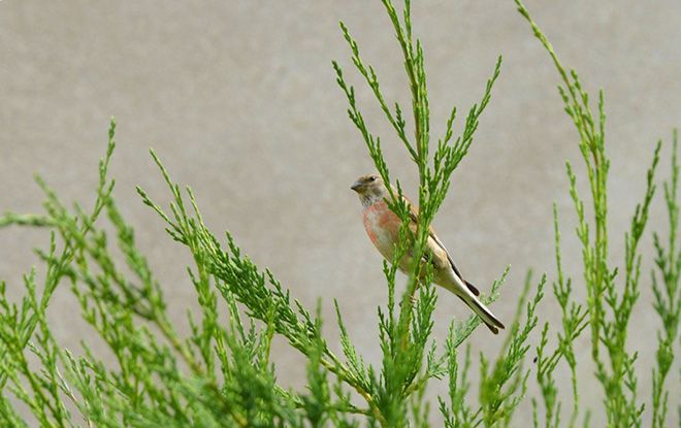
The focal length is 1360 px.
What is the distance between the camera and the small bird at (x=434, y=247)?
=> Roughly 0.862 m
